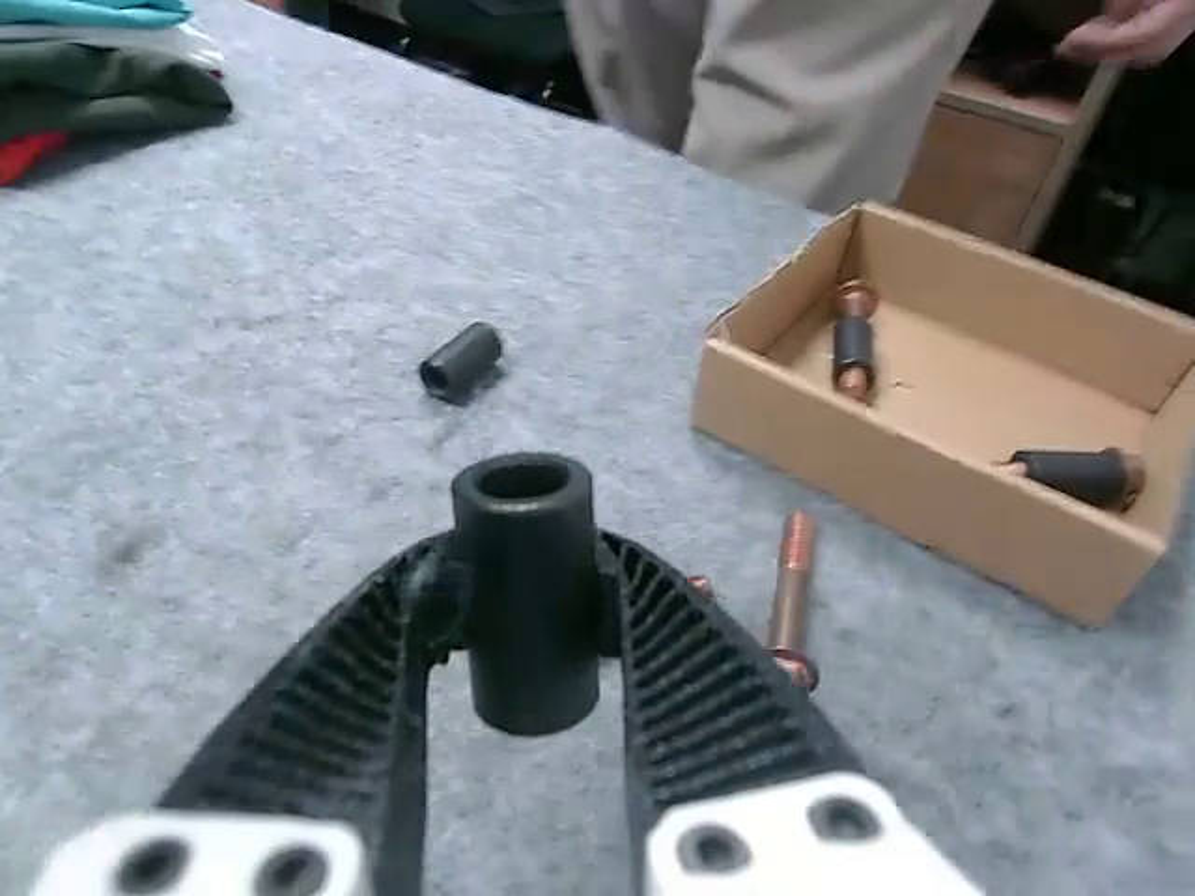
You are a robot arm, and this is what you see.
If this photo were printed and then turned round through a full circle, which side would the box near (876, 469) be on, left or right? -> right
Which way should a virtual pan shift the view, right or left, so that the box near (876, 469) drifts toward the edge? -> left
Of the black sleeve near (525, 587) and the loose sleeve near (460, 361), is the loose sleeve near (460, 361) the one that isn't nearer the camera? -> yes
